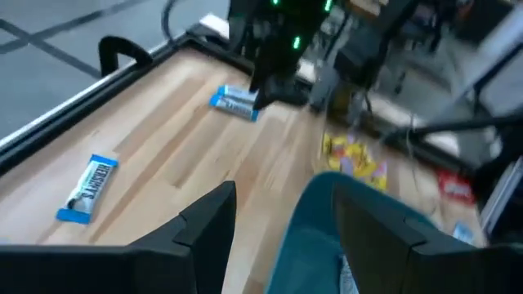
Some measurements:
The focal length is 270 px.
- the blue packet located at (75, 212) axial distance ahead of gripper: 0.167 m
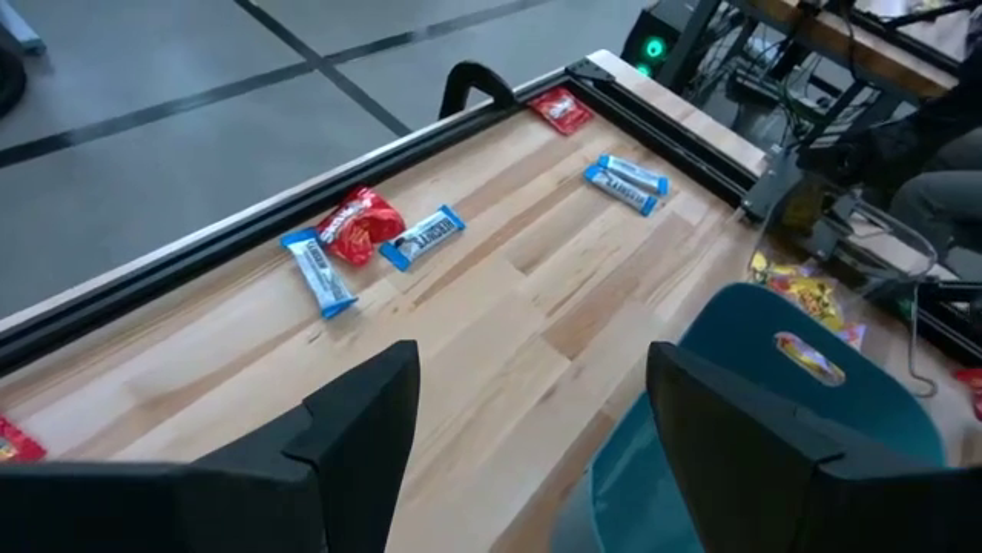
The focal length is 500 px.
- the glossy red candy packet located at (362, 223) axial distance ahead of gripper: 0.366 m
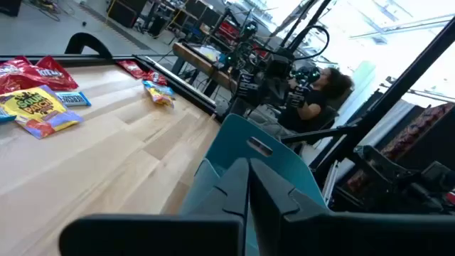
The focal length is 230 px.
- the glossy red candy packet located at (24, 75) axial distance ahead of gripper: 0.245 m
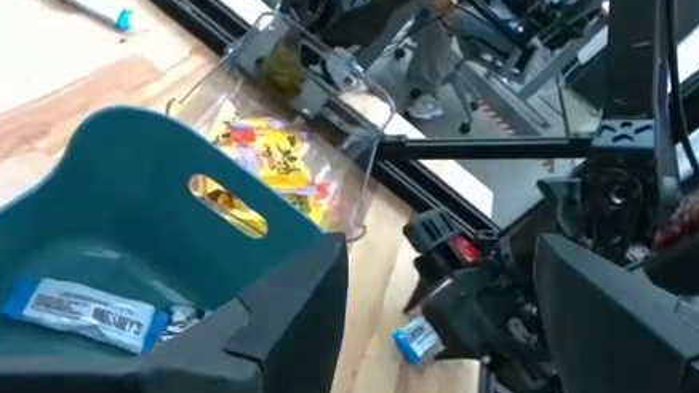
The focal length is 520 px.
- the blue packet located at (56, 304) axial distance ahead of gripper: 0.171 m
